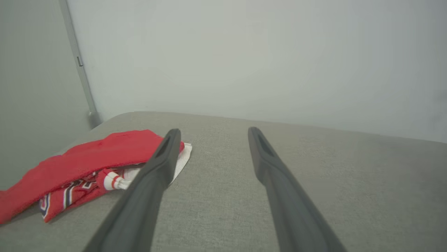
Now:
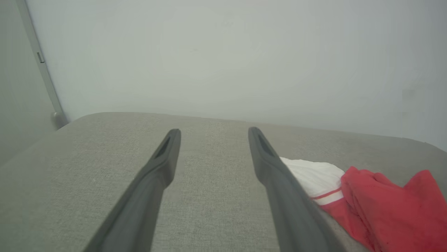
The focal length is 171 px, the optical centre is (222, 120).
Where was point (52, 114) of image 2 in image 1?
[87, 114]
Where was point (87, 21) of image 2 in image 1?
[123, 27]
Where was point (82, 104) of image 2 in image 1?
[114, 104]
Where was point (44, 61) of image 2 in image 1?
[82, 65]
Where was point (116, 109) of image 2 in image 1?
[145, 110]
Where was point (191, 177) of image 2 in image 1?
[225, 170]
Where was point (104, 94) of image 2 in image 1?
[135, 95]
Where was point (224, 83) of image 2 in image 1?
[248, 84]
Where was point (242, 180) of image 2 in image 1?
hidden
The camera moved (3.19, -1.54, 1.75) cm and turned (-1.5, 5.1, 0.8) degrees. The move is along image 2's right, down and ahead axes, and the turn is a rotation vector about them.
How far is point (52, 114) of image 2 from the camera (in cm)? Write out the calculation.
In image 1: (87, 114)
Lens distortion: too large to triangulate
Depth ≈ 65.4 cm
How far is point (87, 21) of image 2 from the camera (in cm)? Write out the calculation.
In image 1: (123, 27)
Lens distortion: too large to triangulate
Depth ≈ 53.8 cm
